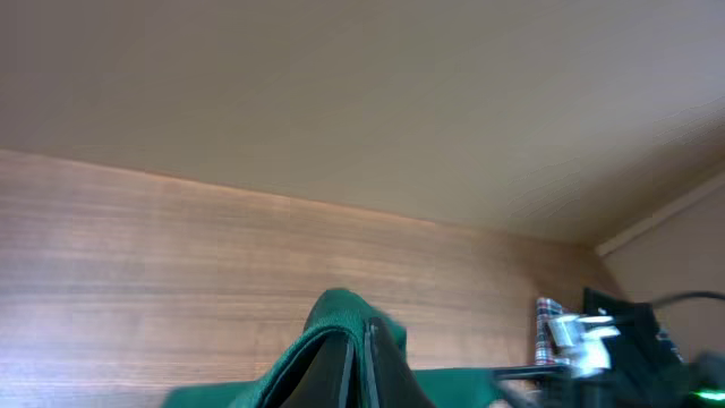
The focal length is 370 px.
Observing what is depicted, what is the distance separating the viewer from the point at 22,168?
592mm

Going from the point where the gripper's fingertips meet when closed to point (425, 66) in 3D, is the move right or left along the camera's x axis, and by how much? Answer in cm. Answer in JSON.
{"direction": "right", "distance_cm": 9.8}

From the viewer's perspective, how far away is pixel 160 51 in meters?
0.515

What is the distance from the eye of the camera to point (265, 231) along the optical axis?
68.5 cm

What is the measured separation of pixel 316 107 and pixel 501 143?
36.5cm

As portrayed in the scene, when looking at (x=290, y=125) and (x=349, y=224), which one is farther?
(x=349, y=224)

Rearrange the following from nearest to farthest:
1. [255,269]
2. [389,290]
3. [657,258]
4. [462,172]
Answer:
[255,269]
[389,290]
[462,172]
[657,258]

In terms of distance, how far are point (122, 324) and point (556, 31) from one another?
75.6 centimetres

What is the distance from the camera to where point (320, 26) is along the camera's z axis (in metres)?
0.513

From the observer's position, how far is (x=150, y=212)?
2.048 ft

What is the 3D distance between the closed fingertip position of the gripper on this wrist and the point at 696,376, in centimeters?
39.4

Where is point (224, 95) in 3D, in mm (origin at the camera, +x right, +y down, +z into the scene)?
(-219, -173, 579)

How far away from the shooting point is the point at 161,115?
59.0 centimetres

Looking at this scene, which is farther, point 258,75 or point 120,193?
point 120,193

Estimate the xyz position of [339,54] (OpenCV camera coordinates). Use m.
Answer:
(-0.036, -0.224, 0.548)

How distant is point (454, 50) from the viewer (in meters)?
0.560

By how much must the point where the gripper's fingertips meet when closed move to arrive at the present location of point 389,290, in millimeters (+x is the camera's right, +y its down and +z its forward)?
(50, 129, 603)

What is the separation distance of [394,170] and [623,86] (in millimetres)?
432

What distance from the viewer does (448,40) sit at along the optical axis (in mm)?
547

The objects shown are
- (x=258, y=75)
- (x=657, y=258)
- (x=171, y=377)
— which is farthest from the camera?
(x=657, y=258)

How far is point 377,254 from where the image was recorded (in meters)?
0.751

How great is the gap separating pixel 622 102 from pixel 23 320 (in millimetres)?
988

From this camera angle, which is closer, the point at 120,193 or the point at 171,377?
the point at 171,377

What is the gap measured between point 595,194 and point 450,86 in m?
0.517

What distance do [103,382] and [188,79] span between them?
0.423m

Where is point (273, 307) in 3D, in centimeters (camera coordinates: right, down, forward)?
(-14.4, 16.5, 59.1)

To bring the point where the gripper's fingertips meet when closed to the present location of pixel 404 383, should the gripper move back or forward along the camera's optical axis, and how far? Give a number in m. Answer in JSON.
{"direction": "back", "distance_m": 0.033}
